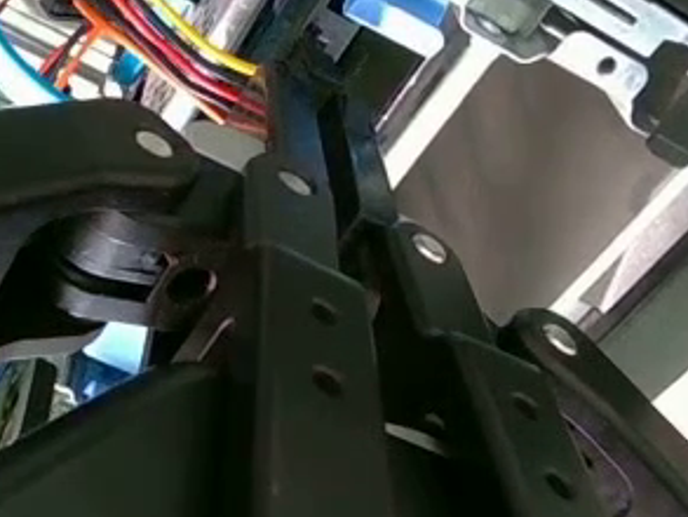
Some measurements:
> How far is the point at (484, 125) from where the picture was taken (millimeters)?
roughly 287 mm
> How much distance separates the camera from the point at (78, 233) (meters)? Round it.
roughly 0.11 m
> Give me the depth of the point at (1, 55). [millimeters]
roughly 148 mm
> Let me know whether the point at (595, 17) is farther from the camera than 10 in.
nope
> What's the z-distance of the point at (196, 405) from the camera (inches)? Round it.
roughly 3 in
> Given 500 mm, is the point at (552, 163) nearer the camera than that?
yep
